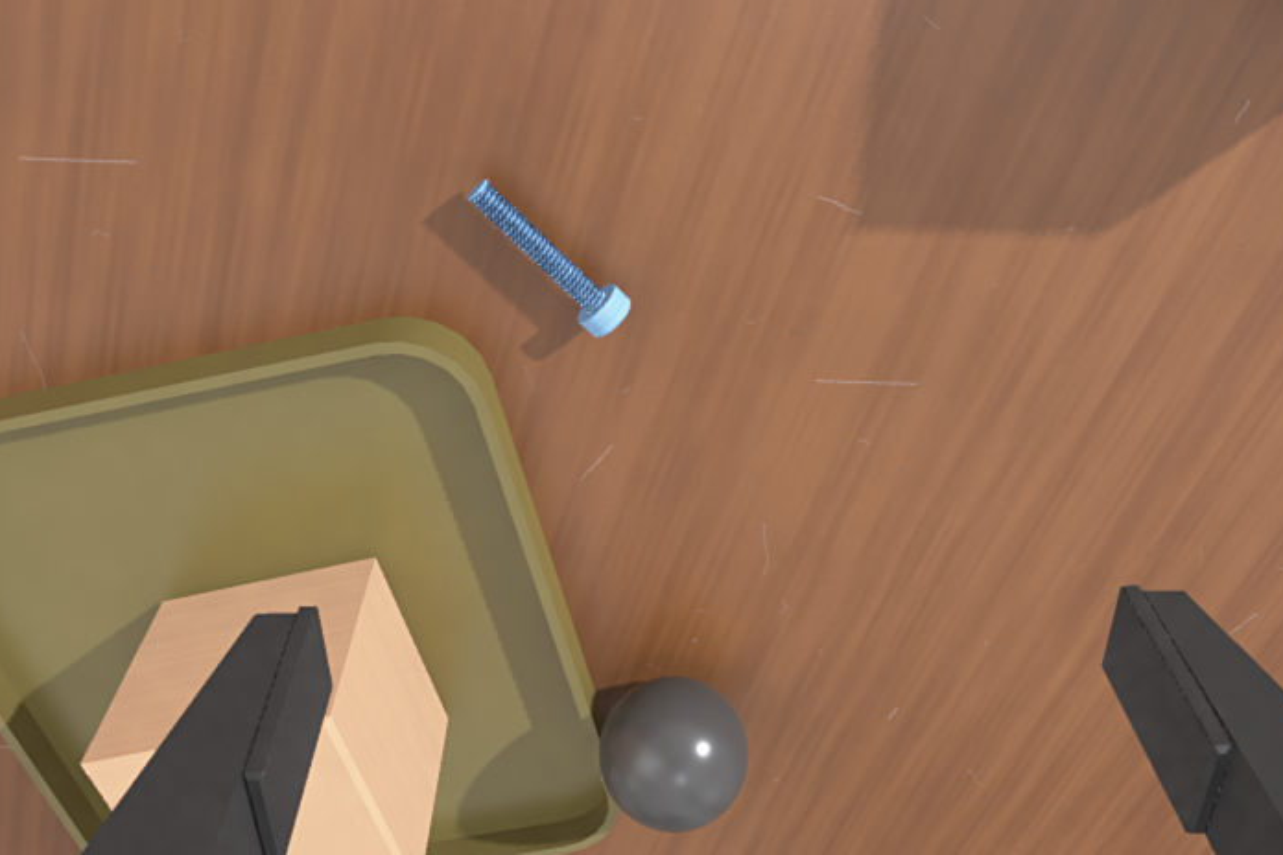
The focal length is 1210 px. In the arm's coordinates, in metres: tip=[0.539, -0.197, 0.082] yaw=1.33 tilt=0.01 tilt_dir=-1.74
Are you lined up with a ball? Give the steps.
Ball: at (673, 754)
Going straight down, the gripper lands at: (672, 177)
Gap right in the picture ≈ 0.000 m
Gap up in the picture ≈ -0.137 m
Picture right, in the arm's axes = (cos(yaw), sin(yaw)) = (cos(1.33), sin(1.33)) = (0.238, 0.971)
Picture up, in the arm's axes = (-sin(yaw), cos(yaw)) = (-0.971, 0.238)
Move = gap right × picture right + gap up × picture up = 0.000 × (0.238, 0.971) + (-0.137) × (-0.971, 0.238) = (0.133, -0.033) m
Target = tip + move = (0.539, -0.197) + (0.133, -0.033) = (0.672, -0.230) m
Distance to move = √(0.133² + (-0.033)²) = 0.137 m
Lined up (within 0.02 m)? 0.137 ≥ 0.02, so no
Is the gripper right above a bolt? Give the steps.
Bolt: at (553, 262)
Going straight down, the gripper lands at: (672, 177)
Gap right in the picture ≈ -0.025 m
Gap up in the picture ≈ -0.015 m
Picture right, in the arm's axes = (cos(yaw), sin(yaw)) = (cos(1.33), sin(1.33)) = (0.238, 0.971)
Picture up, in the arm's axes = (-sin(yaw), cos(yaw)) = (-0.971, 0.238)
Move = gap right × picture right + gap up × picture up = -0.025 × (0.238, 0.971) + (-0.015) × (-0.971, 0.238) = (0.009, -0.028) m
Target = tip + move = (0.539, -0.197) + (0.009, -0.028) = (0.548, -0.225) m
Distance to move = √(0.009² + (-0.028)²) = 0.029 m
Lined up (within 0.02 m)? 0.029 ≥ 0.02, so no
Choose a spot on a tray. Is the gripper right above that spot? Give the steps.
Tray: at (242, 498)
Going straight down, the gripper lands at: (672, 177)
Gap right in the picture ≈ -0.105 m
Gap up in the picture ≈ -0.079 m
Picture right, in the arm's axes = (cos(yaw), sin(yaw)) = (cos(1.33), sin(1.33)) = (0.238, 0.971)
Picture up, in the arm's axes = (-sin(yaw), cos(yaw)) = (-0.971, 0.238)
Move = gap right × picture right + gap up × picture up = -0.105 × (0.238, 0.971) + (-0.079) × (-0.971, 0.238) = (0.052, -0.121) m
Target = tip + move = (0.539, -0.197) + (0.052, -0.121) = (0.591, -0.318) m
Distance to move = √(0.052² + (-0.121)²) = 0.132 m
Lined up (within 0.02 m)? 0.132 ≥ 0.02, so no
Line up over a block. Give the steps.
Block: at (362, 726)
Going straight down, the gripper lands at: (672, 177)
Gap right in the picture ≈ -0.071 m
Gap up in the picture ≈ -0.110 m
Picture right, in the arm's axes = (cos(yaw), sin(yaw)) = (cos(1.33), sin(1.33)) = (0.238, 0.971)
Picture up, in the arm's axes = (-sin(yaw), cos(yaw)) = (-0.971, 0.238)
Move = gap right × picture right + gap up × picture up = -0.071 × (0.238, 0.971) + (-0.110) × (-0.971, 0.238) = (0.090, -0.095) m
Target = tip + move = (0.539, -0.197) + (0.090, -0.095) = (0.629, -0.292) m
Distance to move = √(0.090² + (-0.095)²) = 0.131 m
Lined up before the move (within 0.02 m)? 0.131 ≥ 0.02, so no
